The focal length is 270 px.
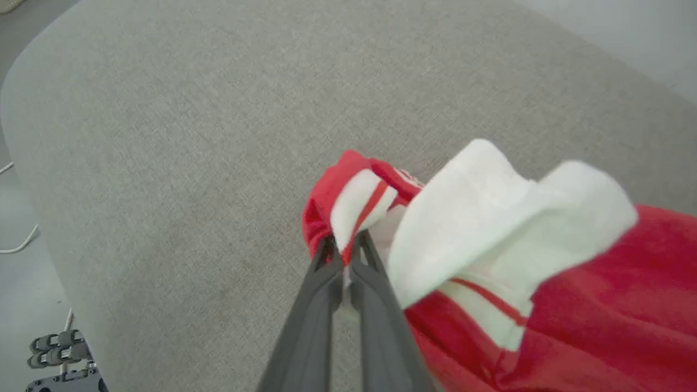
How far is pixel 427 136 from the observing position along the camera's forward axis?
0.187 meters

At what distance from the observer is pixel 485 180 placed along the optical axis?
127 mm

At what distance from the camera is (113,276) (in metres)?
0.188

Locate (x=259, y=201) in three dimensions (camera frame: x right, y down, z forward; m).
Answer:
(-0.060, 0.004, 0.181)

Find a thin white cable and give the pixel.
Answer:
[20,247]

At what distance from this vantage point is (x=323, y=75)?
0.698 feet

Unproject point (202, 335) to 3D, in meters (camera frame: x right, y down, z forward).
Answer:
(-0.090, 0.086, 0.163)

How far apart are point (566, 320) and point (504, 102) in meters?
0.147

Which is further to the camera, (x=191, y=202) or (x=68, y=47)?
(x=68, y=47)

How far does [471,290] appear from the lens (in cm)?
13.1

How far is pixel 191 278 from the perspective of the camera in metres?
0.174

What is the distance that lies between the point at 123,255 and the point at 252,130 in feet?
0.425

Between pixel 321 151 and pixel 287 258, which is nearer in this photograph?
pixel 287 258

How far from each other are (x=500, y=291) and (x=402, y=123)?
12.1cm

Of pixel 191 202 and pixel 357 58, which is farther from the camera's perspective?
pixel 357 58

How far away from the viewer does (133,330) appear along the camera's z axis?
0.569 feet

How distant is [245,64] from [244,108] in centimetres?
4.7

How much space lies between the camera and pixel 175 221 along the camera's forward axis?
0.187 metres
